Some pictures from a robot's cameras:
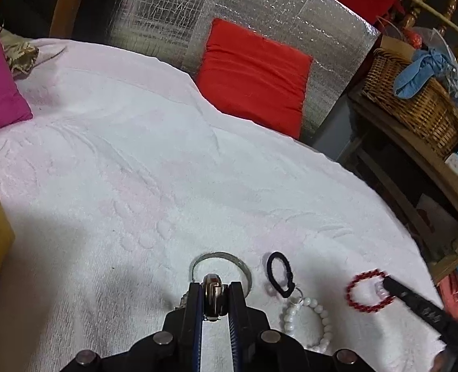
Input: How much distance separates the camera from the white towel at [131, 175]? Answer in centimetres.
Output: 28.3 centimeters
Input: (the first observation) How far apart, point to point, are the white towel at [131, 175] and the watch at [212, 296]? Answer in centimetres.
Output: 21.8 centimeters
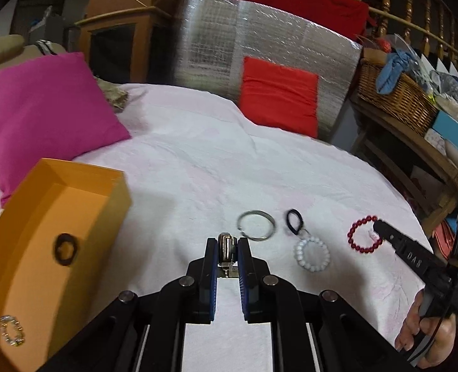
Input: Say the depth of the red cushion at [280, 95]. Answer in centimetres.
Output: 81.8 centimeters
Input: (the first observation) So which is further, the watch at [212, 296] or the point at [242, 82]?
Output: the point at [242, 82]
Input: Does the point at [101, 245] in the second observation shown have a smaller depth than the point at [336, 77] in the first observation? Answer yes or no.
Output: yes
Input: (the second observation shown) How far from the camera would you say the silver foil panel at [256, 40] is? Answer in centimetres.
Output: 78.5 centimeters
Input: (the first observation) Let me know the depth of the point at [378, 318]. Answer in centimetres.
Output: 26.8 centimeters
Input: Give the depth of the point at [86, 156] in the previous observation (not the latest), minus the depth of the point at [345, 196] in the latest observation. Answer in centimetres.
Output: -14.3 centimeters
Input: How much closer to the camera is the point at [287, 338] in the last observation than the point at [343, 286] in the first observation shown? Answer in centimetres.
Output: 24.2 centimeters
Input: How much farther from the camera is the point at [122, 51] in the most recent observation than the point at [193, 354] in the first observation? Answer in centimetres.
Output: 57.5 centimeters
